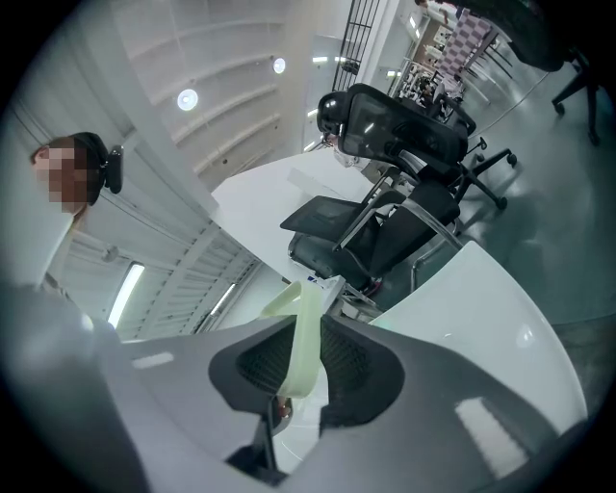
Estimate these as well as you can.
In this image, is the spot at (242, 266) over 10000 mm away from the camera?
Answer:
No
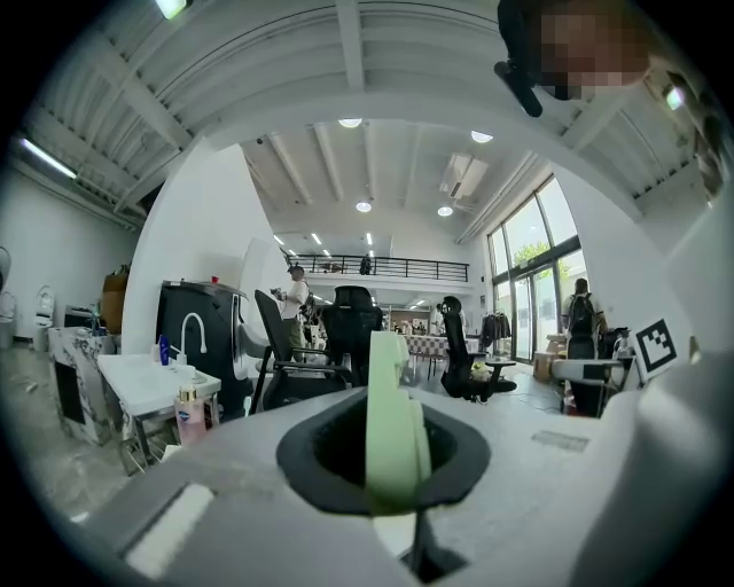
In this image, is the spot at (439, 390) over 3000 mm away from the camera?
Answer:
No
